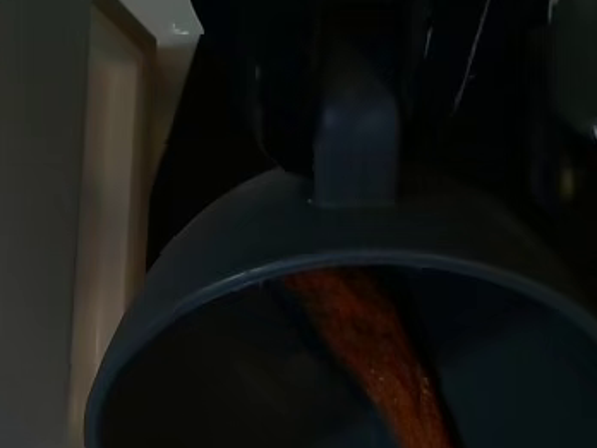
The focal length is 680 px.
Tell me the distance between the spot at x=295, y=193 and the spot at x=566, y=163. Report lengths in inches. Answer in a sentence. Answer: In the real scene, the spot at x=295, y=193 and the spot at x=566, y=163 are separated by 20.0 in, point to point.
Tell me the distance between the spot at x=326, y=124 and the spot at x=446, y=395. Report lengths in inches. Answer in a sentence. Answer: In the real scene, the spot at x=326, y=124 and the spot at x=446, y=395 are separated by 3.2 in, point to point.
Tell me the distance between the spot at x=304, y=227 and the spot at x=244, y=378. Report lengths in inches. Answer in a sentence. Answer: In the real scene, the spot at x=304, y=227 and the spot at x=244, y=378 are separated by 3.0 in, point to point.
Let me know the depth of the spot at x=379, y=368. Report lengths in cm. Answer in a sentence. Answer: From the lens, the spot at x=379, y=368 is about 13.3 cm away.
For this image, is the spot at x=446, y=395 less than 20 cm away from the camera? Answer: yes
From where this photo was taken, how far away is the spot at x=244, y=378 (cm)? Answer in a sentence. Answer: The estimated depth of the spot at x=244, y=378 from the camera is 14.9 cm.
